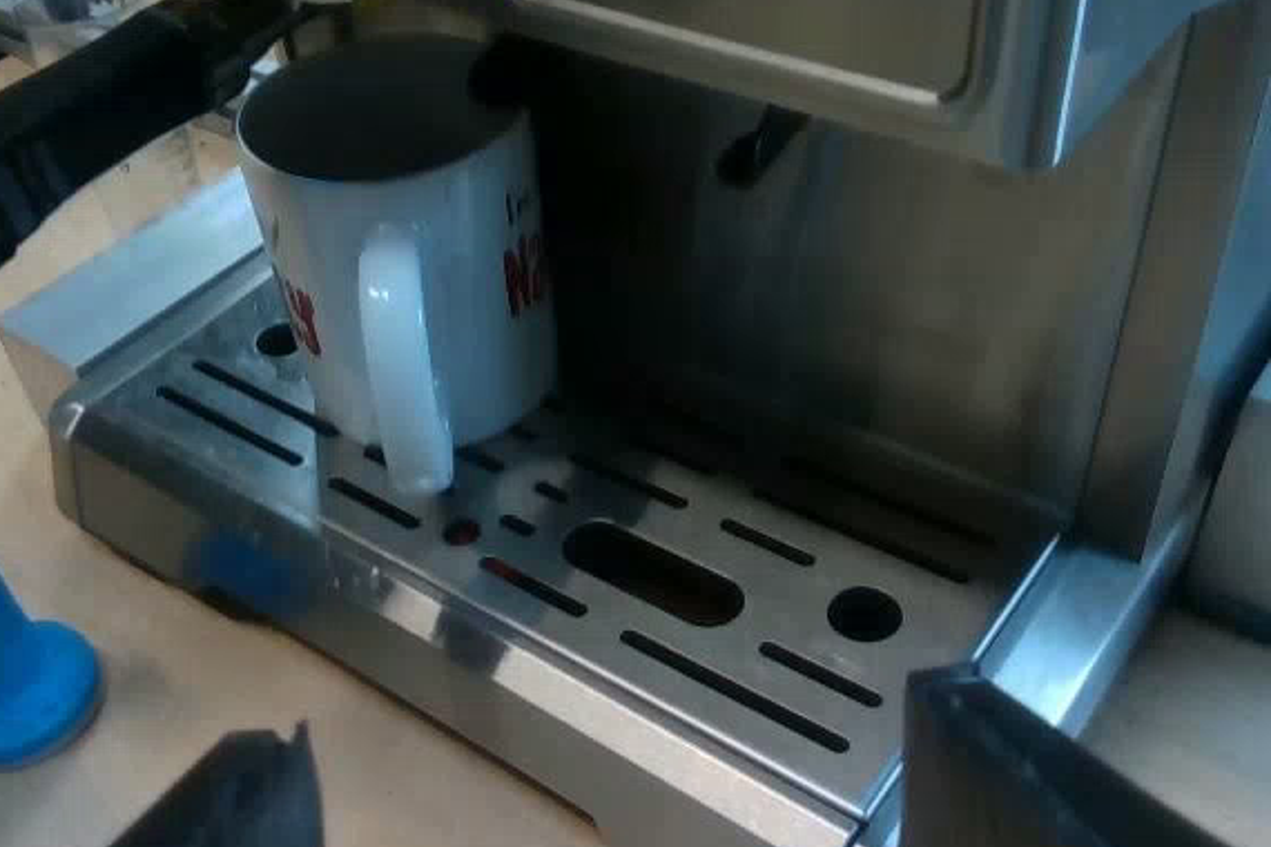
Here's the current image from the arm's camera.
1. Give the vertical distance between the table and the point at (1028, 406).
It's 3.5 inches up.
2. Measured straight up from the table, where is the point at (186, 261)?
Its height is 2.1 inches.
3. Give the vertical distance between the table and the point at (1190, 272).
Its height is 5.4 inches.
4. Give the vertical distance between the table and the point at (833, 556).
It's 2.3 inches up.
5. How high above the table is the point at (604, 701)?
It's 2.2 inches up.
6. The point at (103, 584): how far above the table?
Its height is 0.0 inches.
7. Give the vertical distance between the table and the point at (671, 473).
Its height is 2.3 inches.
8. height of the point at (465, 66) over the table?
Its height is 6.0 inches.
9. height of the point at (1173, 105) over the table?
It's 6.9 inches up.
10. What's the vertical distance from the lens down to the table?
It's 13.1 inches up.
